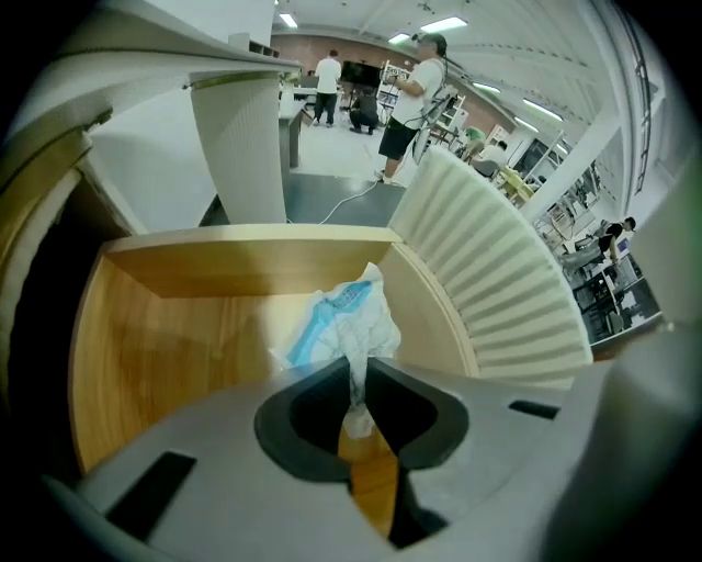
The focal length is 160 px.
[request] Which one is closer to the lens, the point at (330,153) or the point at (372,270), in this image?
[reply] the point at (372,270)
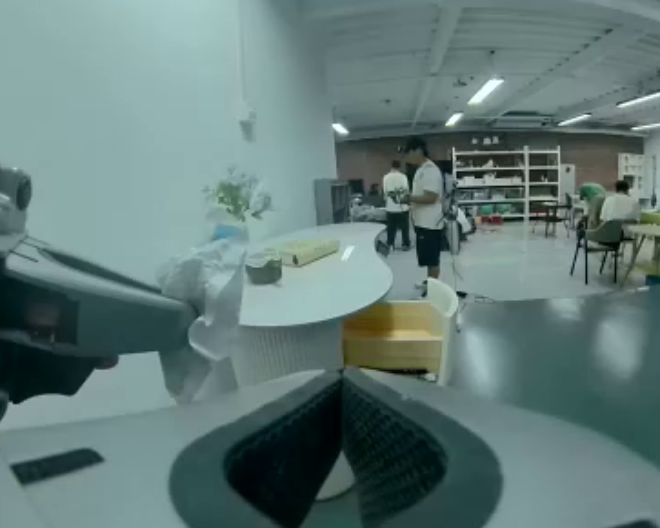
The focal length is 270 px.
[request] Which one is closer to the lens, the point at (375,20) or the point at (271,310), in this image?
[reply] the point at (271,310)
